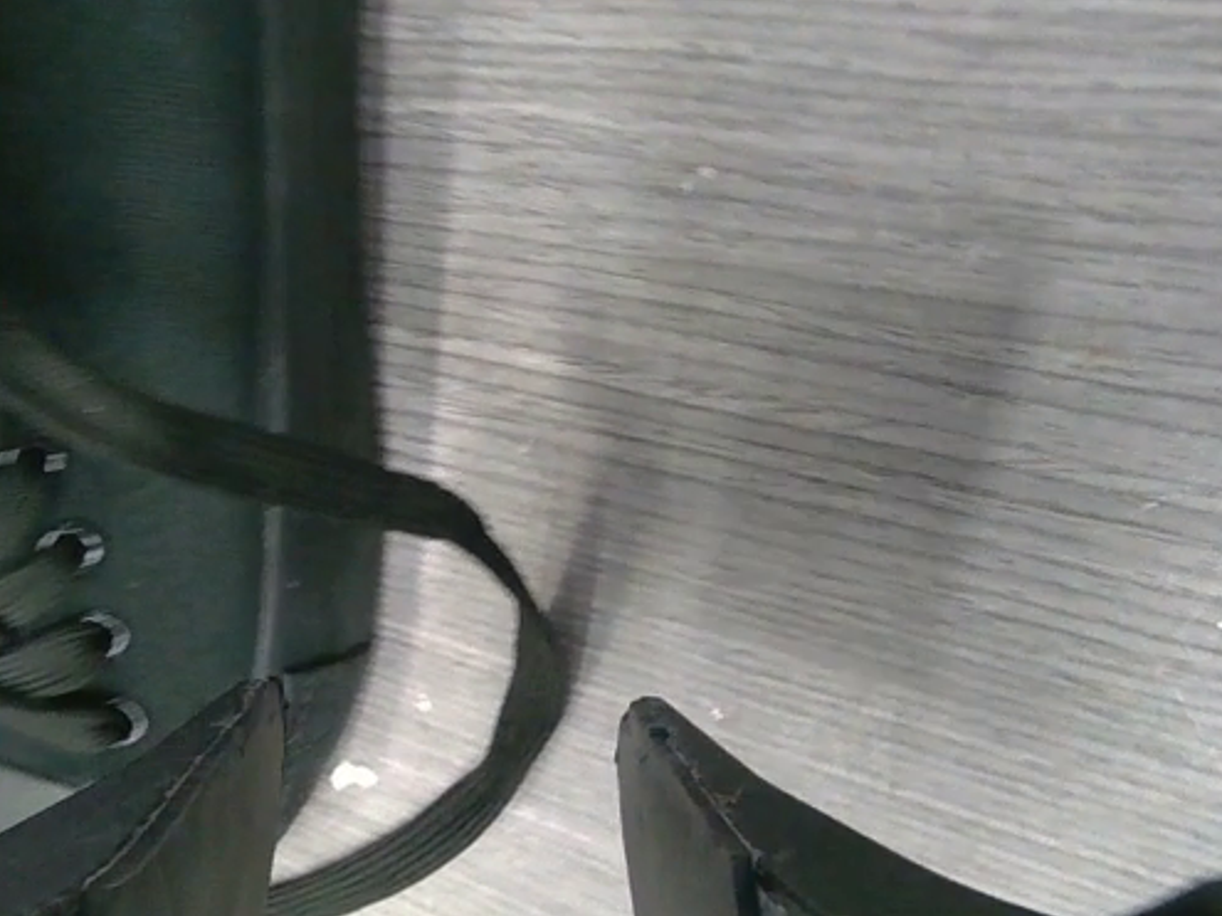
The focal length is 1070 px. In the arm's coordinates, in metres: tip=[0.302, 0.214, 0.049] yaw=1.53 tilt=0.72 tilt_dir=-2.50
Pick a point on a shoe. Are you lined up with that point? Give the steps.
Shoe: pixel (80, 275)
Spot straight below the gripper: (561, 626)
Error right in the image ≈ -0.048 m
Error up in the image ≈ 0.058 m
Image right, in the arm's axes = (cos(yaw), sin(yaw)) = (cos(1.53), sin(1.53)) = (0.041, 0.999)
Image up, in the arm's axes = (-sin(yaw), cos(yaw)) = (-0.999, 0.041)
Move = error right · image right + error up · image up = -0.048 · (0.041, 0.999) + 0.058 · (-0.999, 0.041) = (-0.060, -0.046) m
Goal = tip + move = (0.302, 0.214) + (-0.060, -0.046) = (0.242, 0.168) m
Distance to move = √((-0.060)² + (-0.046)²) = 0.076 m
Lined up (within 0.02 m)? 0.076 ≥ 0.02, so no
